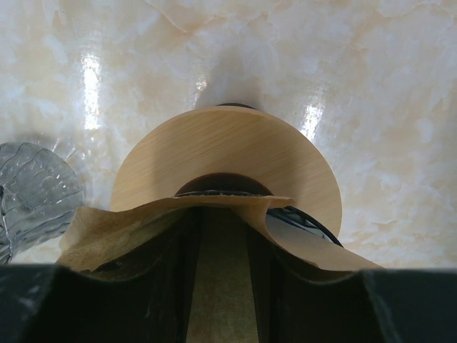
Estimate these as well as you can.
[request] In a straight line, how far is the round wooden collar from the fingertips, in inches? Round it. Answer in a sentence.
[reply] The distance from the fingertips to the round wooden collar is 2 inches.
